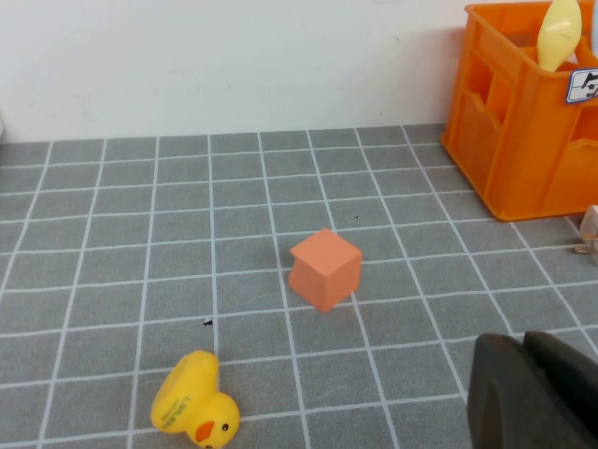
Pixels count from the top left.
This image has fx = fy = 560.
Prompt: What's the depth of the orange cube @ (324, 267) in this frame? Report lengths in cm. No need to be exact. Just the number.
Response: 37

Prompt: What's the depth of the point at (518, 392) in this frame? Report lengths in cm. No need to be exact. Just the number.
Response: 9

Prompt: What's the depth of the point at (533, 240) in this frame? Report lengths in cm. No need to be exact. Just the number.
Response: 45

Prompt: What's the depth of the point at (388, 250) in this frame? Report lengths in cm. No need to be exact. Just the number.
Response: 44

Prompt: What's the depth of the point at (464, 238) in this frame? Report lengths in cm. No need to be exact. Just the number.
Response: 45

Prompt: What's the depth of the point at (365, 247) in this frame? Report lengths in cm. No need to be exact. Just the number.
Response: 44

